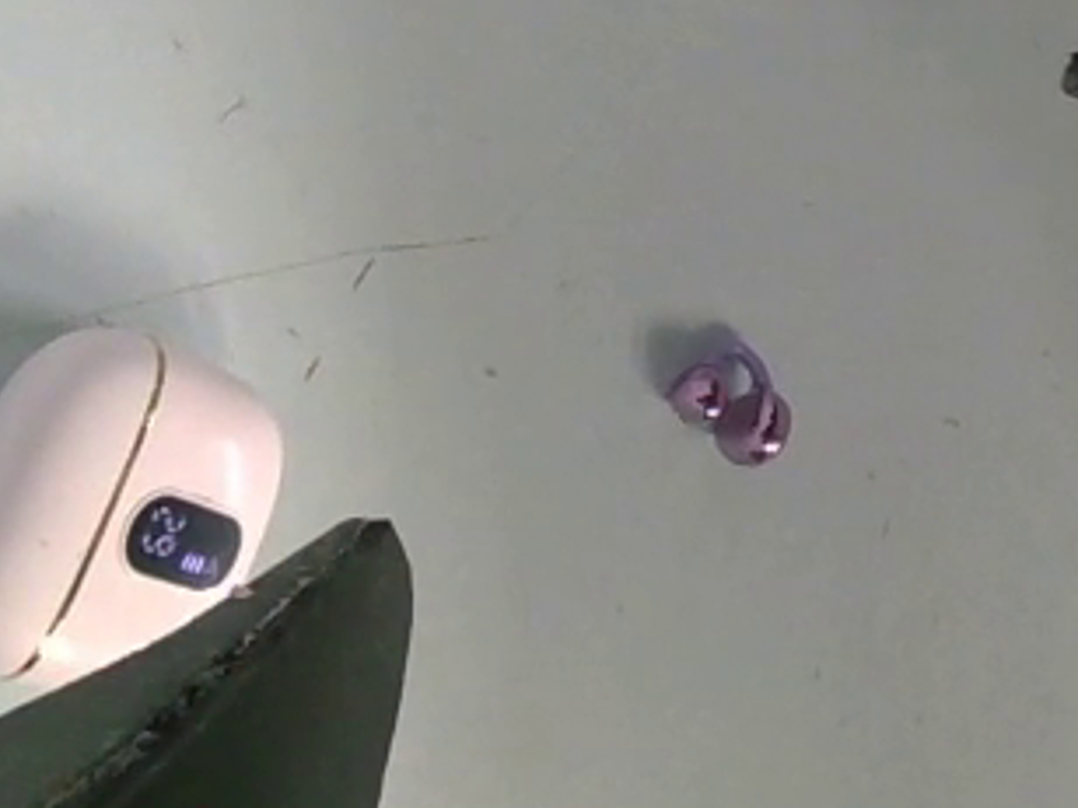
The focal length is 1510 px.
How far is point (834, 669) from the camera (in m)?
0.390
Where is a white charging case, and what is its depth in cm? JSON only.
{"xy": [120, 463], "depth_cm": 21.6}
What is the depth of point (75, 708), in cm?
9.6
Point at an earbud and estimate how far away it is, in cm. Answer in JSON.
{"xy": [729, 400], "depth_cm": 33.9}
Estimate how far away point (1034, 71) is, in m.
0.421
